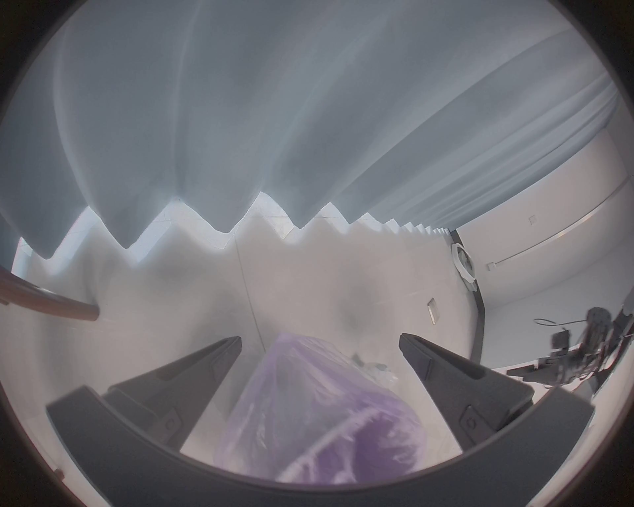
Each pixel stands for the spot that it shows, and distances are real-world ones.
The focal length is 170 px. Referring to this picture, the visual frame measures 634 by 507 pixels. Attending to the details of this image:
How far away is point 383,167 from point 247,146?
1.199 feet

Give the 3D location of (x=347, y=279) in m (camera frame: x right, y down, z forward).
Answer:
(0.088, 0.076, 0.506)

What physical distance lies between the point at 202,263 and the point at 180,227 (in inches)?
3.85

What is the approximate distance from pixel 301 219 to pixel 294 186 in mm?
84

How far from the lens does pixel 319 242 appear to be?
50.4 centimetres

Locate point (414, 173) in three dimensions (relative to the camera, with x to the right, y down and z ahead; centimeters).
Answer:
(24.5, -20.5, 37.1)

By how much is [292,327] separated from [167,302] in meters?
0.257

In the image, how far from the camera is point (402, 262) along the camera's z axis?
2.436 feet

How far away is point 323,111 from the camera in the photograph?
0.227 metres

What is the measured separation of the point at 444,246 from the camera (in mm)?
1359

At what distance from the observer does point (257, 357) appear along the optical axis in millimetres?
293

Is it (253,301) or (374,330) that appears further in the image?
(374,330)

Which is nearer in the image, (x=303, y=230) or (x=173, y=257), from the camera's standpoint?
(x=173, y=257)

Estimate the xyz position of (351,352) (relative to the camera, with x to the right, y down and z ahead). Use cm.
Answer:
(9.0, 26.1, 41.1)

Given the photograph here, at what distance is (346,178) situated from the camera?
0.966 ft

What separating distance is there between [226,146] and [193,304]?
0.900 ft

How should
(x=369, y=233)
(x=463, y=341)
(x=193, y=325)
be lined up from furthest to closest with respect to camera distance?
(x=463, y=341), (x=369, y=233), (x=193, y=325)

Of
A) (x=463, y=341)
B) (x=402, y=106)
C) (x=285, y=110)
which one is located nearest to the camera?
(x=285, y=110)

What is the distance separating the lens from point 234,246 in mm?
360

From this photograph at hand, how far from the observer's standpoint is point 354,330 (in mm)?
445

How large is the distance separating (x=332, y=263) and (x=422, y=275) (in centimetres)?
61.4

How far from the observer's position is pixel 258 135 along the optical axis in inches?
6.01

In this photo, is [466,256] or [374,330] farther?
[466,256]
